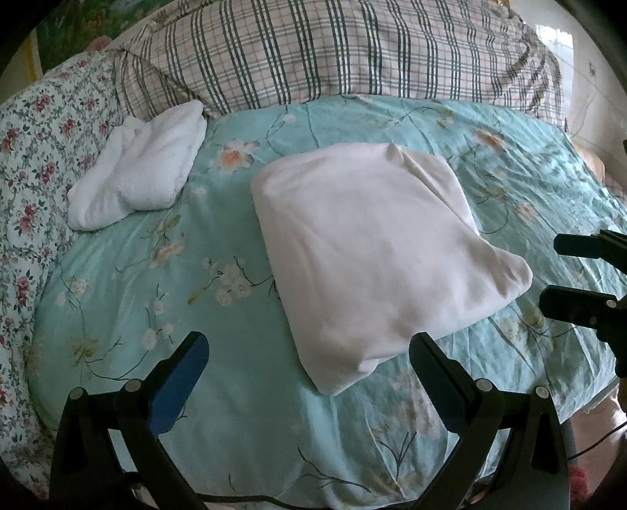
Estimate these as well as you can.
depth check: the surface at 427,231 vs the surface at 171,293, which is farther
Tell me briefly.
That's the surface at 171,293.
Is the surface at 185,428 further away from the camera than the surface at 506,166? Answer yes or no.
no
From the camera, how far is the surface at 258,180? Tell me briefly.
Somewhere near 30.1 centimetres.
Estimate the distance between the camera and the surface at 424,124. Tell me briefly.
45.1 centimetres from the camera.
